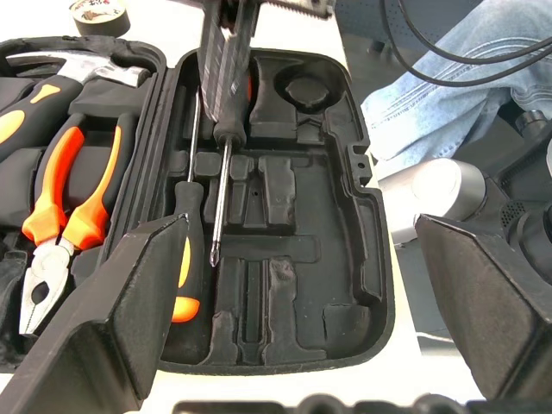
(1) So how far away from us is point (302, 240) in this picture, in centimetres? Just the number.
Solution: 21.7
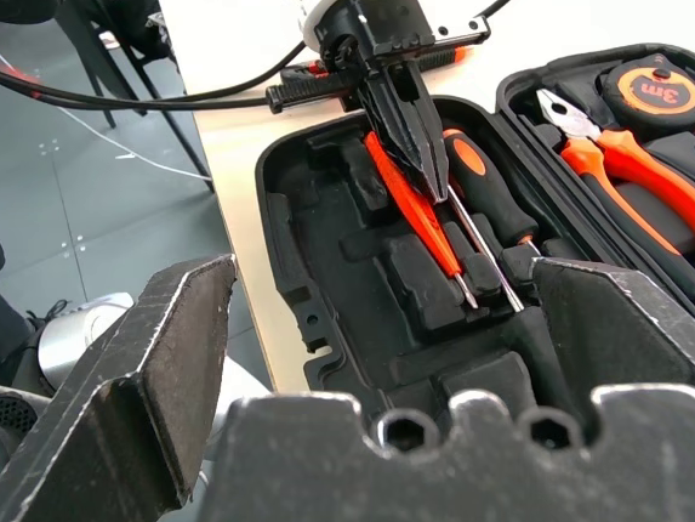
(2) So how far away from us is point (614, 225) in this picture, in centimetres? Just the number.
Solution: 22.2
